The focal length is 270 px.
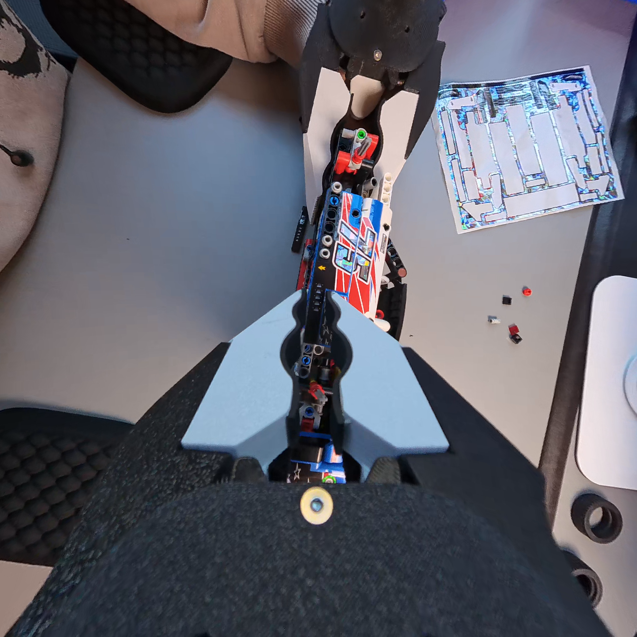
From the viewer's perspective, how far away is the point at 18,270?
26.4cm

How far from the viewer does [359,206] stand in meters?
0.168

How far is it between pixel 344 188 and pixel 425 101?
0.274ft

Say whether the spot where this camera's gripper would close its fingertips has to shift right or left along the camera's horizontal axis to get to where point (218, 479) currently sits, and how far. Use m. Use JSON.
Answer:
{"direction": "left", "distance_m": 0.022}

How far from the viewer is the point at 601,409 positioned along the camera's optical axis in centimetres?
28.8

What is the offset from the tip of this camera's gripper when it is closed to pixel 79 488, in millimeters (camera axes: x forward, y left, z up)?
(87, 214, -167)

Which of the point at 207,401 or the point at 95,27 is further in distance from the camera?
the point at 95,27

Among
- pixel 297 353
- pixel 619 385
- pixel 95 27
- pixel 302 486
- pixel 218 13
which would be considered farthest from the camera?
pixel 619 385

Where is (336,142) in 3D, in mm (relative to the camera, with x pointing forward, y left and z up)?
(205, -14, 135)

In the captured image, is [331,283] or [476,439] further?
[331,283]

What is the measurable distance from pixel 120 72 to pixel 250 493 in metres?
0.393

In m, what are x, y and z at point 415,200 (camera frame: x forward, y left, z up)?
(0.292, -0.106, 0.128)

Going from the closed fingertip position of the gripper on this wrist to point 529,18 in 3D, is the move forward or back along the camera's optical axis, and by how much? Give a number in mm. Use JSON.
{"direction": "forward", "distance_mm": 156}

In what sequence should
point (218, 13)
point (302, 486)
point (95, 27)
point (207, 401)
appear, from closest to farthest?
point (302, 486) → point (207, 401) → point (218, 13) → point (95, 27)

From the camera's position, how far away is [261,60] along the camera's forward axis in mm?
273

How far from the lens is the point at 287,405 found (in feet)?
0.240

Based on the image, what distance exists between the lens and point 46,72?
0.810 ft

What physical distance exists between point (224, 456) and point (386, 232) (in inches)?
6.22

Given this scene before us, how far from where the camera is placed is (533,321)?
11.51 inches

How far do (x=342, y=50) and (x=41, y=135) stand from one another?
0.286m

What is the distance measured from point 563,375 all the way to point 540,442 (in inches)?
3.05

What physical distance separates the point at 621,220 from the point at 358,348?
410 mm

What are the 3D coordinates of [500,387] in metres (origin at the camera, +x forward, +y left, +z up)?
(0.287, -0.195, -0.074)

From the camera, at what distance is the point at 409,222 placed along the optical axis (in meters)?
0.290

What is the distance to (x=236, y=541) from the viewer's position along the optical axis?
0.045m

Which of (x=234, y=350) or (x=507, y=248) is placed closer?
(x=234, y=350)

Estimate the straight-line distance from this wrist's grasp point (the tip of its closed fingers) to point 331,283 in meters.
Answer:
0.011
